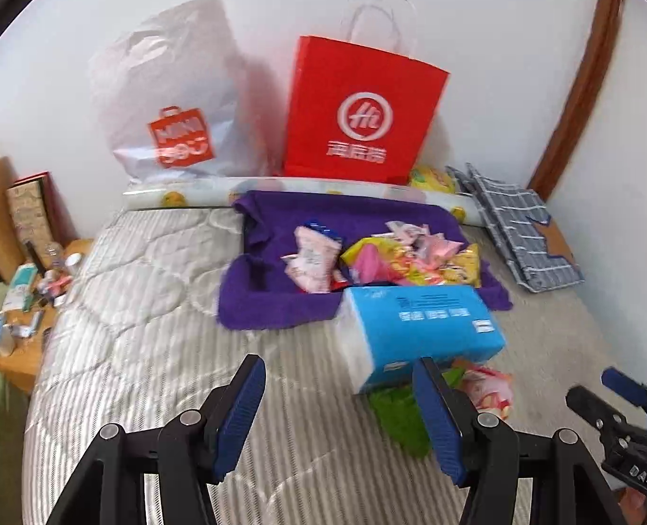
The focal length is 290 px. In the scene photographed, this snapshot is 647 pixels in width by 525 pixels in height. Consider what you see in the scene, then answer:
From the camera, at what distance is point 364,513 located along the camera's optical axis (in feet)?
0.527

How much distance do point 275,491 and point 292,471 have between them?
0.022 meters

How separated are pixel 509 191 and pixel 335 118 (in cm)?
45.5

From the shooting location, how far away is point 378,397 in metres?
0.230

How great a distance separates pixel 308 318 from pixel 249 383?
0.644 feet

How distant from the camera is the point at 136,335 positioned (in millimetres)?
246

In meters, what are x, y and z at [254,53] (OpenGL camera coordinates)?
(-0.124, 0.366, -0.404)

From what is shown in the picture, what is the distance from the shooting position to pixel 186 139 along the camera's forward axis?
1.208 feet

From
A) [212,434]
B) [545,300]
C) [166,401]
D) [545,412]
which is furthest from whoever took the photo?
[545,300]

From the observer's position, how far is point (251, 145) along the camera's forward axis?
421 mm

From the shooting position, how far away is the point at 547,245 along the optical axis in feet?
1.638

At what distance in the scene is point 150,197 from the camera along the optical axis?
1.251 ft

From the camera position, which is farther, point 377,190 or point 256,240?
point 377,190

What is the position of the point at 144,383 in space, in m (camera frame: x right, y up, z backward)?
(-0.164, -0.105, -0.212)

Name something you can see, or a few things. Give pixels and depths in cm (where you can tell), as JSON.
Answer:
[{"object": "purple towel", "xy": [262, 303], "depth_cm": 26.7}, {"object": "blue tissue pack", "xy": [421, 329], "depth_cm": 23.9}, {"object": "red paper bag", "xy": [362, 115], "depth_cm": 42.2}, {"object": "white plastic bag", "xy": [172, 101], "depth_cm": 31.5}, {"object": "plaid folded cloth", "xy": [518, 229]}, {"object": "pink packet", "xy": [485, 388], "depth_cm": 20.6}]

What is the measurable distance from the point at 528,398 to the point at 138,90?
0.632 metres

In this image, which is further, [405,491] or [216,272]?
[216,272]

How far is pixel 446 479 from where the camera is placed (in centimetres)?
18.5
